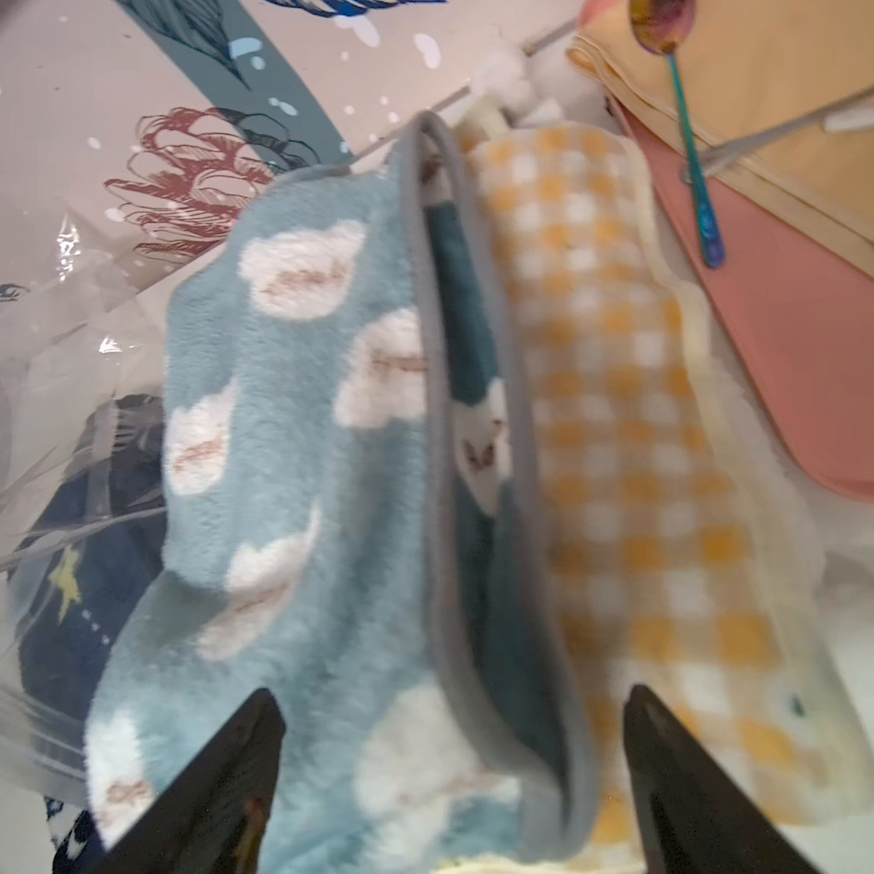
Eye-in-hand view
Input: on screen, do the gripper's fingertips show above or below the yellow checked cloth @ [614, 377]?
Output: below
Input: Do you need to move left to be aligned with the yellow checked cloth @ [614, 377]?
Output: no
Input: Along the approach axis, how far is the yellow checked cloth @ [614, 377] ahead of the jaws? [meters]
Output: 0.124 meters
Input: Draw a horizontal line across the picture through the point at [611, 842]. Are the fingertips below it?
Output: no
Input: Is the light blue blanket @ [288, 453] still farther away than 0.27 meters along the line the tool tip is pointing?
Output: no
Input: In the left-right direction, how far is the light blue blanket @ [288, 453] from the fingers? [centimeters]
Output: left by 6.7 centimeters
